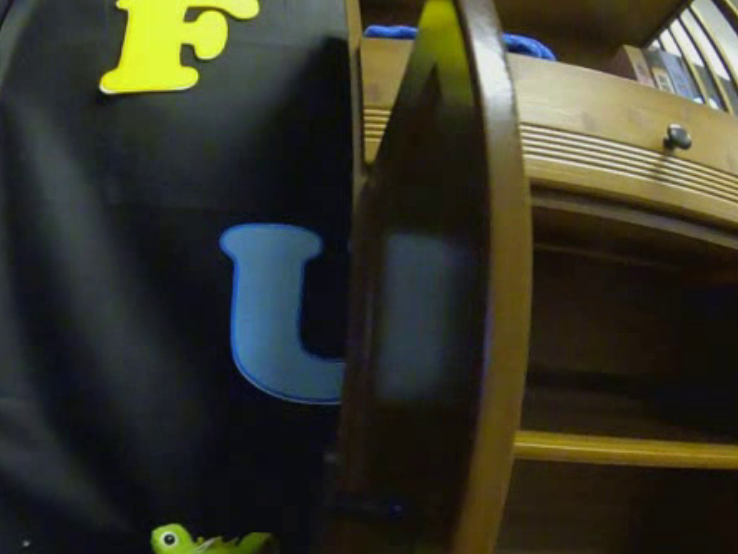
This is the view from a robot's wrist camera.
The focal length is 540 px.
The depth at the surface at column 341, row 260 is 87.7 centimetres.
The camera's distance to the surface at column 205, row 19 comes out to 92.2 centimetres.
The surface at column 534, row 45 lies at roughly 50.3 centimetres from the camera.
